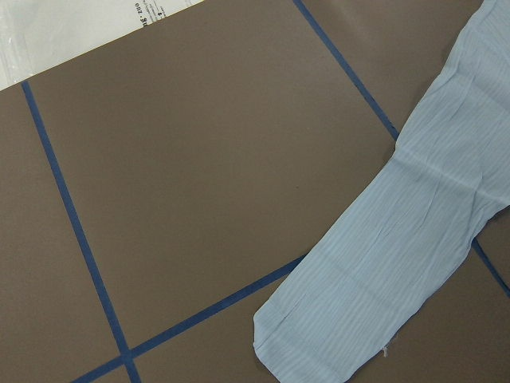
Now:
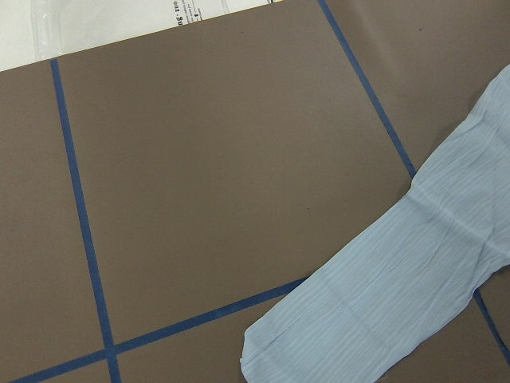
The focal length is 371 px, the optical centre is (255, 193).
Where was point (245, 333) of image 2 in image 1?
[253, 317]
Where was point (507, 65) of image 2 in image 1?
[475, 12]
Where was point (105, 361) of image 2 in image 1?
[123, 366]
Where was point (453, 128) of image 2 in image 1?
[430, 83]
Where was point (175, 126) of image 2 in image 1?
[154, 127]
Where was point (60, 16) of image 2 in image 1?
[25, 37]
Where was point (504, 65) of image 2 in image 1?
[471, 13]
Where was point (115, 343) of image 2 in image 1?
[130, 348]
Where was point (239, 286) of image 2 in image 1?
[241, 274]
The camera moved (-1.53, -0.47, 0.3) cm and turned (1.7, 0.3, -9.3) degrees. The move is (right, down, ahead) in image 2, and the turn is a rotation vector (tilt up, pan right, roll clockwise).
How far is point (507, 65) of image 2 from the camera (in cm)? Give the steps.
Same point in image 1: (475, 12)
Lens distortion: small
Corrected for the turn = (475, 12) rotated by (-1.7, -0.3, 9.3) degrees = (495, 63)
Shift in x = 495 - 507 = -12 px
Pixels from centre = 495 - 255 = 240 px
Depth = (focal length * move right - pixels from centre * move ahead) / shift = (371 * (-1.53) - 240 * 0.3) / (-12) = (-567.63 - 72) / (-12) = -639.63 / (-12) = 53.3 cm
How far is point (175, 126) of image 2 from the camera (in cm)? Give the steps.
Same point in image 1: (154, 127)
Lens distortion: small
Corrected for the turn = (154, 127) rotated by (-1.7, -0.3, 9.3) degrees = (164, 123)
Shift in x = 164 - 175 = -11 px
Pixels from centre = 164 - 255 = -91 px
Depth = (focal length * move right - pixels from centre * move ahead) / shift = (371 * (-1.53) - (-91) * 0.3) / (-11) = (-567.63 - (-27.3)) / (-11) = -540.33 / (-11) = 49.1 cm
